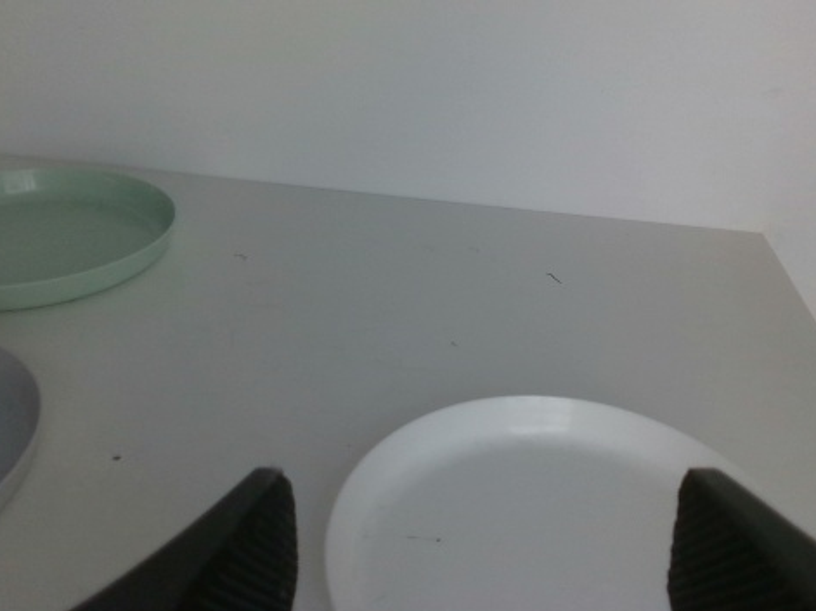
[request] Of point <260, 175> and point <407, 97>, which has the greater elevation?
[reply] point <407, 97>
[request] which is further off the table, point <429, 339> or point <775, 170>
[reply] point <775, 170>
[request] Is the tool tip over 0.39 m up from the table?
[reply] no
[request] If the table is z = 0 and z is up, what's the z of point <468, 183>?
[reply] about 0.016 m
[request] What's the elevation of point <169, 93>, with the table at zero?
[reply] about 0.065 m
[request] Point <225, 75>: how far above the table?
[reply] about 0.084 m
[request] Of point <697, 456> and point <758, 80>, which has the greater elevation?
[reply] point <758, 80>
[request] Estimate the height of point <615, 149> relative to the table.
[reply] about 0.058 m
